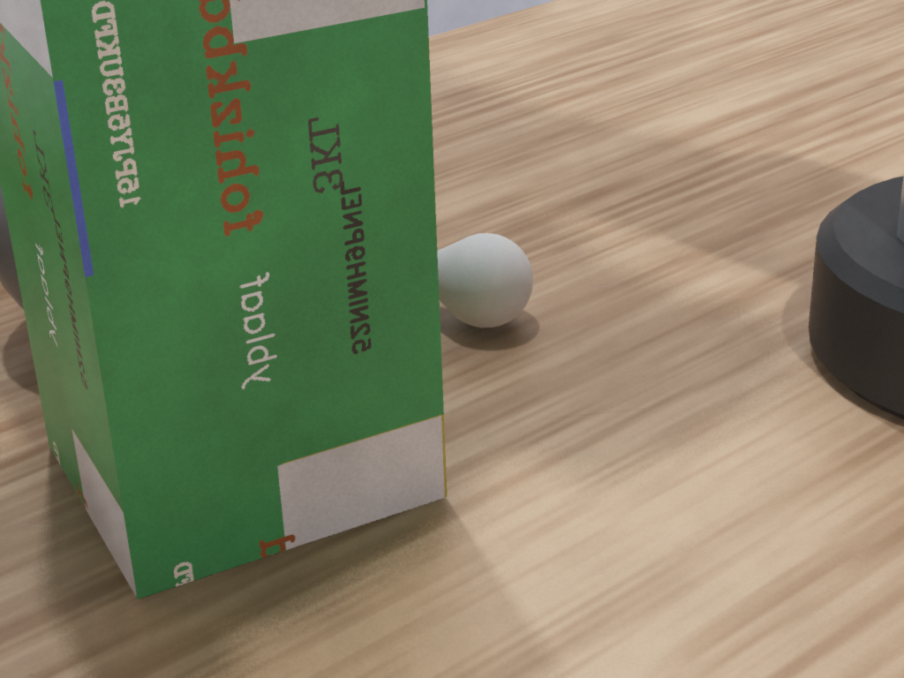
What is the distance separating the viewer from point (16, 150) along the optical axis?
1.074 feet

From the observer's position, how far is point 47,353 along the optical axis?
0.357 metres

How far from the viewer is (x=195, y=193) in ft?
0.988

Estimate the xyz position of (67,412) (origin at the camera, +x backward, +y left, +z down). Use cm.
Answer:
(-35.3, 8.7, 1.7)

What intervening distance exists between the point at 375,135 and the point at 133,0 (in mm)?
58

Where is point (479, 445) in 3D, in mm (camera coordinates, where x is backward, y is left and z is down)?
(-385, -7, 26)

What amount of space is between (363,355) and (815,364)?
139mm

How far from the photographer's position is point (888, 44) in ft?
2.093

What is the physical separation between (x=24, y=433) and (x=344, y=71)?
0.148 metres

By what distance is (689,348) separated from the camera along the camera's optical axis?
1.390ft

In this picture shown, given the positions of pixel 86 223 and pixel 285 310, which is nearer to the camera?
pixel 86 223

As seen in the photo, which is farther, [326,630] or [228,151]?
[326,630]

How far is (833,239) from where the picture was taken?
401 mm

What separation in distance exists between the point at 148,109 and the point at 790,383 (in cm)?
19.3

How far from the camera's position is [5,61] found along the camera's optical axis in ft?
1.027

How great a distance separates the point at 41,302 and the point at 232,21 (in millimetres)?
91

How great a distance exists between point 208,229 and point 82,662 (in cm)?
9.2

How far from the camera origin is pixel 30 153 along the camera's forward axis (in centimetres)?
31.4

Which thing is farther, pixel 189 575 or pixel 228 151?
pixel 189 575

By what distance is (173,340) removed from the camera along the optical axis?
0.312m

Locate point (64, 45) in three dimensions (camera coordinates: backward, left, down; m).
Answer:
(-0.277, 0.068, -0.052)
